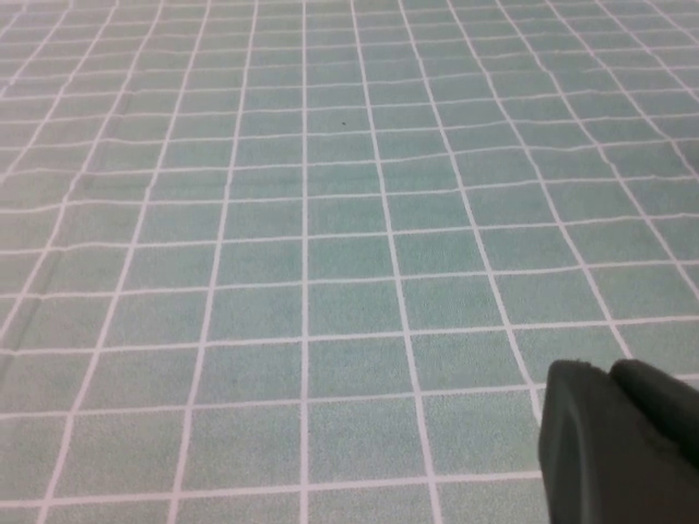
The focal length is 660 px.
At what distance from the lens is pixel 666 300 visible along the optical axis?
1.044 ft

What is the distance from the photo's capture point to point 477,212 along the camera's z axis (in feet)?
1.229

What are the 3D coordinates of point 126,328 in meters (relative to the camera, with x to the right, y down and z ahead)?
(-0.103, 0.024, 0.313)

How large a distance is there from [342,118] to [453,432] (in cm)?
26.4

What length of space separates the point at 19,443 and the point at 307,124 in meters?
0.274

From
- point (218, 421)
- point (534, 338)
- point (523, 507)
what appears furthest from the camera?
point (534, 338)

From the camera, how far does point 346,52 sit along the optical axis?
0.541 meters

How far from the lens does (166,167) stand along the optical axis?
0.417 m

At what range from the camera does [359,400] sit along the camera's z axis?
0.910ft

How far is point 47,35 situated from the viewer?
576mm

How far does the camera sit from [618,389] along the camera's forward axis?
9.8 centimetres

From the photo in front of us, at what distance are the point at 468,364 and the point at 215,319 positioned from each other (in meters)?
0.119

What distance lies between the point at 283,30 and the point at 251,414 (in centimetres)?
40.8

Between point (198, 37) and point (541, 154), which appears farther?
point (198, 37)

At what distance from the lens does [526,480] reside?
249 millimetres

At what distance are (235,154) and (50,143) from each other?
0.408 ft

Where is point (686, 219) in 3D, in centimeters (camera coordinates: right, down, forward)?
(18.6, -3.1, 36.5)

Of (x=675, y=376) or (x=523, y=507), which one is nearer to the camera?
(x=523, y=507)

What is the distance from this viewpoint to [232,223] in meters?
0.372

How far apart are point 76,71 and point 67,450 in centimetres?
36.0

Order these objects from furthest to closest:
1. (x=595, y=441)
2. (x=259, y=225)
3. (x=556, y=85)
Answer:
(x=556, y=85), (x=259, y=225), (x=595, y=441)

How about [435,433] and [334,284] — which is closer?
[435,433]

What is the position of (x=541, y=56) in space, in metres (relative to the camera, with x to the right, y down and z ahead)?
(0.154, -0.174, 0.527)
